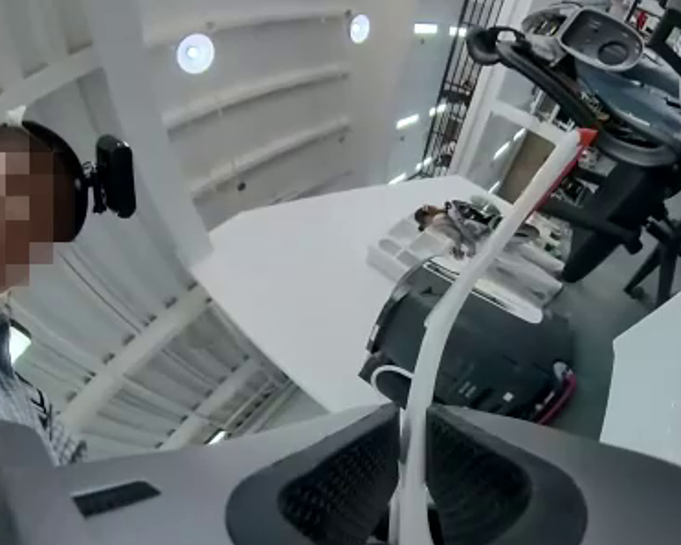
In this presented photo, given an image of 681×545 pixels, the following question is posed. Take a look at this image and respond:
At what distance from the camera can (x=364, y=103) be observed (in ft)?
18.68

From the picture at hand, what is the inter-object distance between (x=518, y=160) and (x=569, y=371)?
5824mm

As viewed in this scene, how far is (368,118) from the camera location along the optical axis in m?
5.87

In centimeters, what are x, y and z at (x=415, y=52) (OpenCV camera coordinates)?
(128.4, -452.4, 464.0)

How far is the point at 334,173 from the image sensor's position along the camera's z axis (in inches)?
275.68

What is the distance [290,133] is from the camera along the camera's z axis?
220.73 inches

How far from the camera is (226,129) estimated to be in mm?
4682

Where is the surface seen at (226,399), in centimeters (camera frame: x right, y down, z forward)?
(-151.2, 159.4, 343.8)

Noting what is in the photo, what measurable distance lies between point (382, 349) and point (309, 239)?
1959 millimetres

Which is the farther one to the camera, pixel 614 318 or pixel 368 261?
pixel 368 261

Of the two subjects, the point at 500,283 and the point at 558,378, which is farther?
the point at 500,283

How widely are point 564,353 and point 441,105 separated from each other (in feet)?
19.31

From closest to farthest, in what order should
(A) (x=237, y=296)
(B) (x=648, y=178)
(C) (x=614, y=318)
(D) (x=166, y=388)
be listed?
(B) (x=648, y=178)
(C) (x=614, y=318)
(A) (x=237, y=296)
(D) (x=166, y=388)

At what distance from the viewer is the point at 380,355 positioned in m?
1.75

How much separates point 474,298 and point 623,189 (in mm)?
899

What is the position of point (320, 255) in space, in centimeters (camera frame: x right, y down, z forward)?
(-22.1, -17.9, 306.1)

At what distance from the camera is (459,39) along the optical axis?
4.07m

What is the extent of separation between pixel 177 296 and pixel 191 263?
1.789 feet

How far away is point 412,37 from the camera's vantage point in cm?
433.6

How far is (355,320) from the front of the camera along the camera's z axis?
2.46 metres

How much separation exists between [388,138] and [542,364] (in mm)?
6062

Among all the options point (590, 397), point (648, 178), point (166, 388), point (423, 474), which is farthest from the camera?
point (166, 388)

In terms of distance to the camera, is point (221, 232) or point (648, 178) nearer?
point (648, 178)
